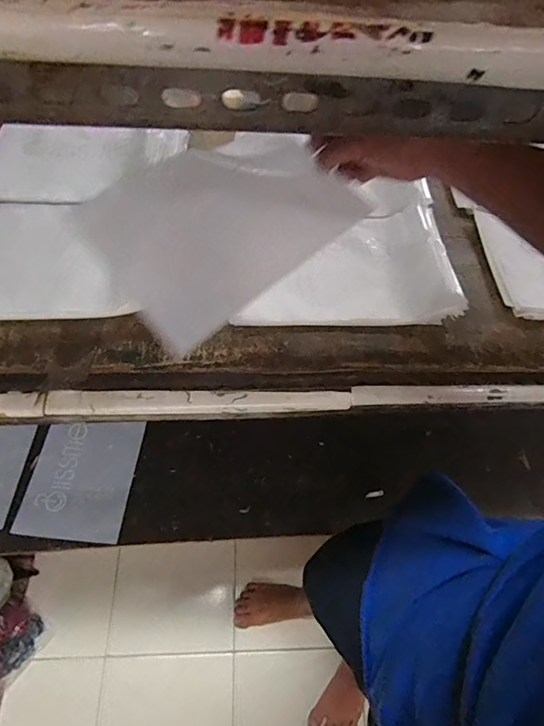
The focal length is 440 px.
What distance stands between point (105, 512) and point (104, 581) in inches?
21.18

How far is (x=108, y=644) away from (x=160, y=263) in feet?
3.37

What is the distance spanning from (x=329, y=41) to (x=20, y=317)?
46.1 centimetres

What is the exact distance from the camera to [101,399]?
46.0 centimetres

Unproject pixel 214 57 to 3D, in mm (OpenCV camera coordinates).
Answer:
(-21, -113, 164)

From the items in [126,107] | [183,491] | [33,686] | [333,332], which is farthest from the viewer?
[33,686]

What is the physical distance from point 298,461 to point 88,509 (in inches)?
14.64

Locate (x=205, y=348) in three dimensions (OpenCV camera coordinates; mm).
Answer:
(-75, -16, 499)

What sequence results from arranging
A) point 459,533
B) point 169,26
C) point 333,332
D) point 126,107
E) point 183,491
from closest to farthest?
point 169,26 → point 126,107 → point 459,533 → point 333,332 → point 183,491

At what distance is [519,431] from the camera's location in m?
0.87

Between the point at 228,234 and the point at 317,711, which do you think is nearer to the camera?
the point at 228,234

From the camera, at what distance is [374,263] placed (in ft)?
1.88

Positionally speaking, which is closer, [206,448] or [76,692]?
[206,448]

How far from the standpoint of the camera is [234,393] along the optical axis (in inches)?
18.33

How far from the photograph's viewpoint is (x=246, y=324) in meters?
0.52

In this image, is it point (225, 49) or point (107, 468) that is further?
point (107, 468)

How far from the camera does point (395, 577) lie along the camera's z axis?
50.0 centimetres

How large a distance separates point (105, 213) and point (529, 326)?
19.28 inches

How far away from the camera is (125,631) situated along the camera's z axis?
1.10 m

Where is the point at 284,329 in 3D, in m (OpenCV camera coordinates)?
(0.015, -0.039, 0.516)

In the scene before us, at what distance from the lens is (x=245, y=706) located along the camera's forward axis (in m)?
1.01

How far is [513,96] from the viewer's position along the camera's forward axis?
0.621 feet

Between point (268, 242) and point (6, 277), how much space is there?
1.019ft
